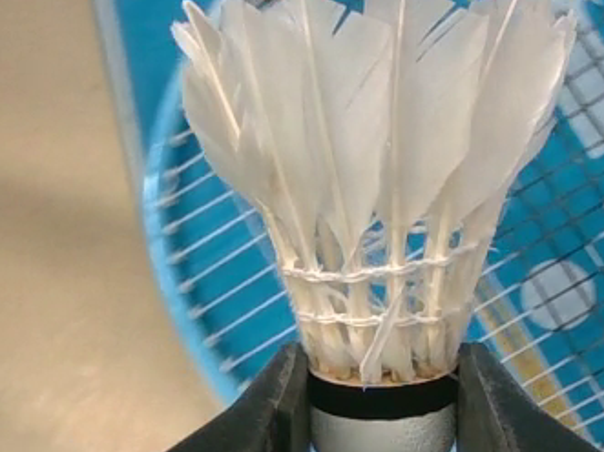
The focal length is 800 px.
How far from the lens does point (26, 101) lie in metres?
0.29

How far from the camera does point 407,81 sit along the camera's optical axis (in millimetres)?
113

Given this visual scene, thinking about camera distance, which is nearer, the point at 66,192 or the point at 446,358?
the point at 446,358

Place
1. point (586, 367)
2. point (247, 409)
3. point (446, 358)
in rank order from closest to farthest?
1. point (247, 409)
2. point (446, 358)
3. point (586, 367)

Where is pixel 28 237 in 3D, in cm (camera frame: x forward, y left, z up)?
(28.6, 9.3, -0.5)

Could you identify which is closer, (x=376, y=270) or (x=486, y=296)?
(x=376, y=270)

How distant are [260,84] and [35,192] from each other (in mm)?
189

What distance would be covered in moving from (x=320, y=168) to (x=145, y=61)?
164mm

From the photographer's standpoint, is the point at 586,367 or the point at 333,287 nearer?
the point at 333,287

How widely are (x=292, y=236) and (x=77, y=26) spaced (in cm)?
19.4

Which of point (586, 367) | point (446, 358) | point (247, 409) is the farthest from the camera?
point (586, 367)

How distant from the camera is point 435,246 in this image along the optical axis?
12.1 cm

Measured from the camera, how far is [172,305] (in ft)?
0.80

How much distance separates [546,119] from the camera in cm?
12.0

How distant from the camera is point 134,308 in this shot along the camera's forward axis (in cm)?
27.3

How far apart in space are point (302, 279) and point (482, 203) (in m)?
0.03

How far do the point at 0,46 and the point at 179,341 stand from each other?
0.12m

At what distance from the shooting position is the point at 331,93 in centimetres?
11.4

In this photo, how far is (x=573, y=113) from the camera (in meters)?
0.23

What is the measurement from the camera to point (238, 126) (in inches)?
4.79

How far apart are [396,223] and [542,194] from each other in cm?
12.4

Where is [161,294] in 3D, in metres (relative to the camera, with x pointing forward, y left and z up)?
(0.271, 0.046, -0.023)

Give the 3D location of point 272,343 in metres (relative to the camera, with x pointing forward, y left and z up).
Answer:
(0.240, 0.008, -0.036)
